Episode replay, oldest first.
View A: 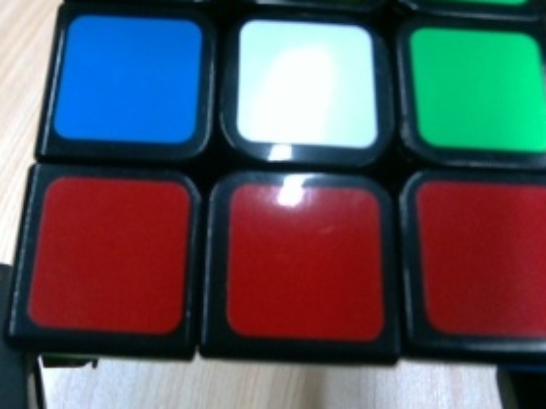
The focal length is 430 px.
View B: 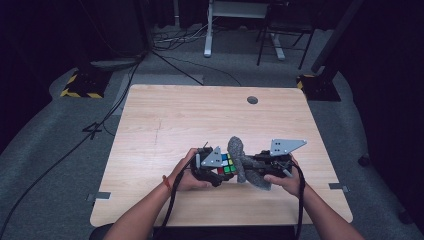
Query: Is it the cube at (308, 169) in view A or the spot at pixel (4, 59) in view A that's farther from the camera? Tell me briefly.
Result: the spot at pixel (4, 59) in view A
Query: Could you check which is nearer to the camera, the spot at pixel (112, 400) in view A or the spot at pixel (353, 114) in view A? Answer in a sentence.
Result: That would be the spot at pixel (353, 114) in view A.
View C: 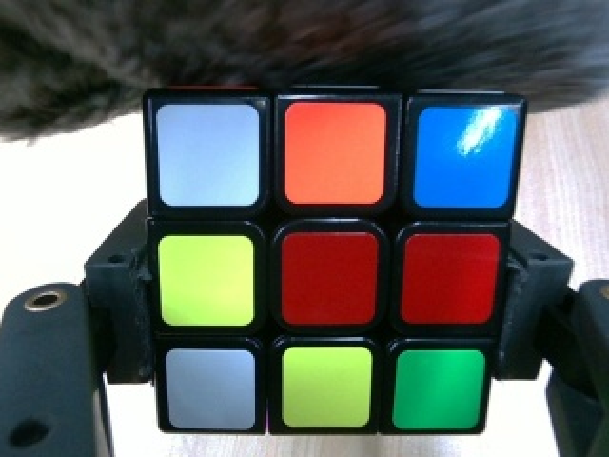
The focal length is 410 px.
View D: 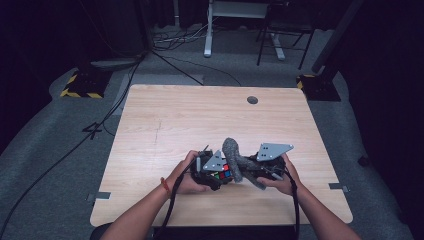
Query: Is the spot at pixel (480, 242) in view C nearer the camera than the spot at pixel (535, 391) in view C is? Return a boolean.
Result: true
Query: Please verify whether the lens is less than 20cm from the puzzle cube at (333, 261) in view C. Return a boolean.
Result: true
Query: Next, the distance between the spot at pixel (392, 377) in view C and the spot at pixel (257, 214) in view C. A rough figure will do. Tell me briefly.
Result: Around 4cm, point to point.
